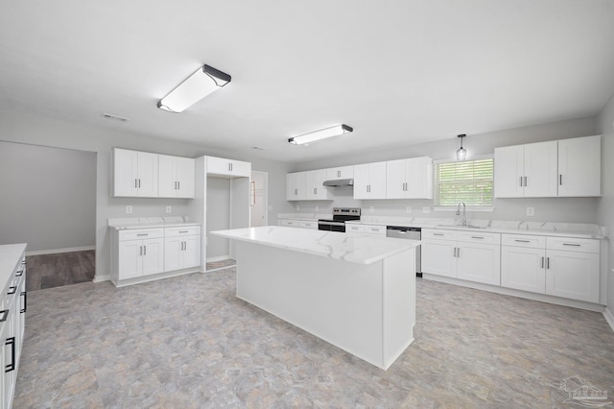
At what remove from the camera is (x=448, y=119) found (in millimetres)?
3584

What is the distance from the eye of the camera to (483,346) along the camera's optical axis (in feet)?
7.64

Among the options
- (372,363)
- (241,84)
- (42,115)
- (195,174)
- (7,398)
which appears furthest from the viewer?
(195,174)

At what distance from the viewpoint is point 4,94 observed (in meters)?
2.87

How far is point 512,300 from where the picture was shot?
11.4ft

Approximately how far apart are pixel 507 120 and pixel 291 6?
3527 mm

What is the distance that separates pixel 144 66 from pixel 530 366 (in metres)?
3.98

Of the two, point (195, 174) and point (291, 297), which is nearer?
point (291, 297)

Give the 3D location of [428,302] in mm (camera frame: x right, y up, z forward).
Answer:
(1551, -1257, 3348)

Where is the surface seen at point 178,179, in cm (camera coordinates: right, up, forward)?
(-233, 46, 476)

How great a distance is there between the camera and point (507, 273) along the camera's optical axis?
3.59m

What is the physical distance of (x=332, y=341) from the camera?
2.37 metres

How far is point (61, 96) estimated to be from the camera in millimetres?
2922

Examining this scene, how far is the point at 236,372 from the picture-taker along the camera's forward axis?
198 cm

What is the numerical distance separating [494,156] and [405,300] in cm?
310

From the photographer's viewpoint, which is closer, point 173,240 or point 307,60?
point 307,60

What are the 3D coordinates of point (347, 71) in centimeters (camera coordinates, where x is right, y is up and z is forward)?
(36, 118, 234)

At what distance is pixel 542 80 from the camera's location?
2.47m

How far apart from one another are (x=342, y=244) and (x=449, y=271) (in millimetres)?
2713

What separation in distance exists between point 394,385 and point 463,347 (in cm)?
91

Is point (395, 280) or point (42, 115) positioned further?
point (42, 115)

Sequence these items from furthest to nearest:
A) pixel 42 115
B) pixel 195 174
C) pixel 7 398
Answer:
pixel 195 174 → pixel 42 115 → pixel 7 398

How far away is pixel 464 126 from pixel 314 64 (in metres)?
2.81
